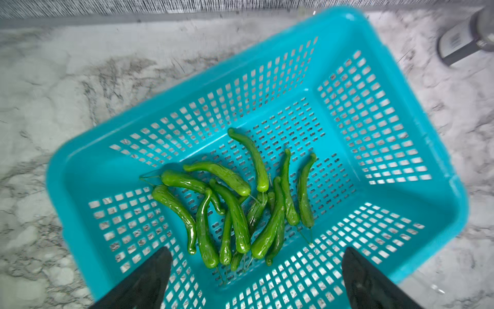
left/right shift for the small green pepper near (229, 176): Left by 1.1 in
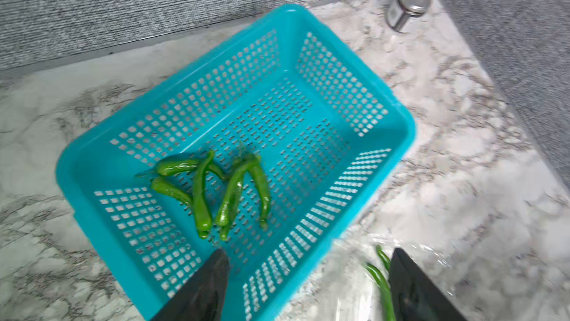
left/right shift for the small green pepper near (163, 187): Left by 7.4 in
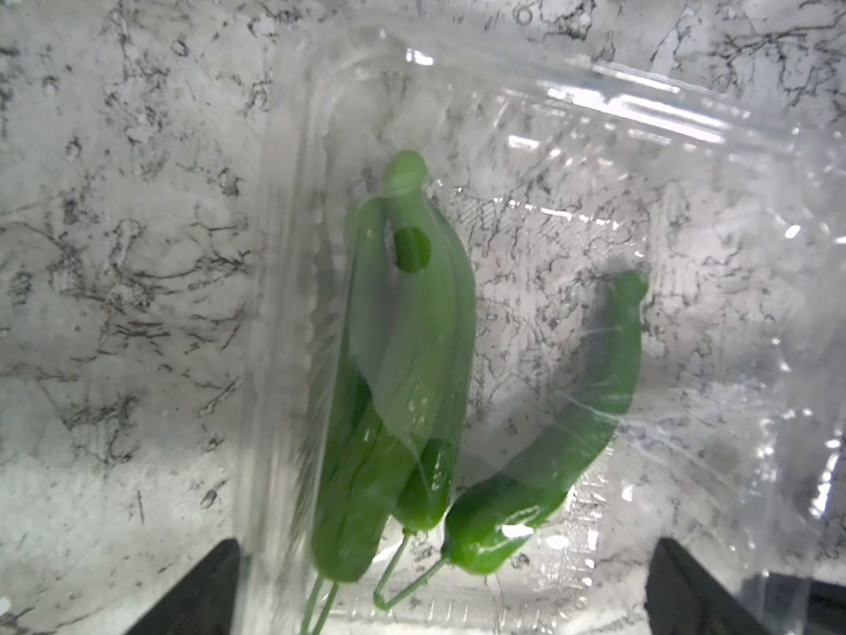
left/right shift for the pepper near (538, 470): Right by 1.3 in
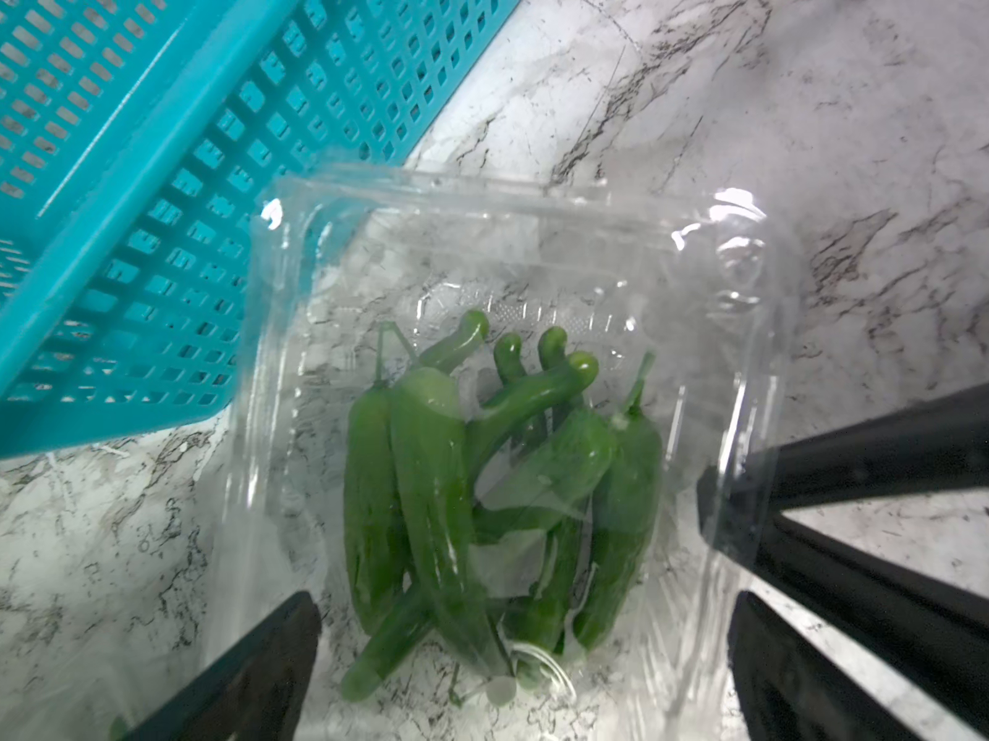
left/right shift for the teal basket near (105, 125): Left by 9.8 in
